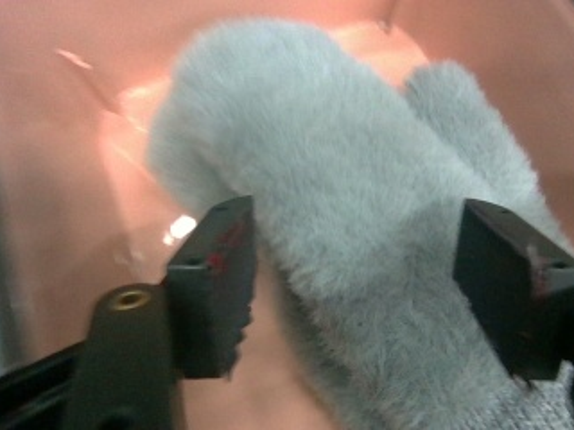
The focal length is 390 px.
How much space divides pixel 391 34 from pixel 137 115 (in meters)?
0.141

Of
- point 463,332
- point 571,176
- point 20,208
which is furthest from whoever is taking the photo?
point 571,176

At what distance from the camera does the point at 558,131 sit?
14.7 cm

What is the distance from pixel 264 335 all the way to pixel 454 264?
87mm

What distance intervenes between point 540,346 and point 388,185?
53 mm

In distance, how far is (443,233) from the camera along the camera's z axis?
0.324 ft

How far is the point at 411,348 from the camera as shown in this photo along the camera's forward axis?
0.299 ft

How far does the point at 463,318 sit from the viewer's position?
90 millimetres

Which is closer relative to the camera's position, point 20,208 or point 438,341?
point 438,341

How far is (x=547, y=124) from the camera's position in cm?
15.1

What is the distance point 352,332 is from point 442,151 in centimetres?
5.8

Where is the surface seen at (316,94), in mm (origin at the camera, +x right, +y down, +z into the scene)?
(9, -36, 117)

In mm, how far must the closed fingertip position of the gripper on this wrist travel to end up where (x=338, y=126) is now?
34

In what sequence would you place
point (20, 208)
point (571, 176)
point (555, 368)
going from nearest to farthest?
point (555, 368) → point (20, 208) → point (571, 176)

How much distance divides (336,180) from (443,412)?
0.062 m

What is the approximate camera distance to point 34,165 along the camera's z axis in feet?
0.447

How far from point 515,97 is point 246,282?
0.147 meters

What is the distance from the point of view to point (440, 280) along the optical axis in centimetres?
9.6

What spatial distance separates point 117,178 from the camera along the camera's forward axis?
180mm

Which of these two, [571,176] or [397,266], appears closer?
[397,266]

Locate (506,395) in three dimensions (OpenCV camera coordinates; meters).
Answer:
(0.052, 0.043, 0.087)

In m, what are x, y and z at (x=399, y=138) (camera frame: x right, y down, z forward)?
(0.033, -0.023, 0.113)

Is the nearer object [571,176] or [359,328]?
[359,328]

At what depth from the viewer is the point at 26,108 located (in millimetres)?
142

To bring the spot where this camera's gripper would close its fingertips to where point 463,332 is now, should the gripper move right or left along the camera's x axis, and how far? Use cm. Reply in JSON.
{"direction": "right", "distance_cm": 2.2}

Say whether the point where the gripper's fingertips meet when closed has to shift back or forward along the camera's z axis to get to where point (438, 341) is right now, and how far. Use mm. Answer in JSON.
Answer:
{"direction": "back", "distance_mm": 22}

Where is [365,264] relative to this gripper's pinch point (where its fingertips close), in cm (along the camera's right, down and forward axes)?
(0.0, 0.5, -1.6)
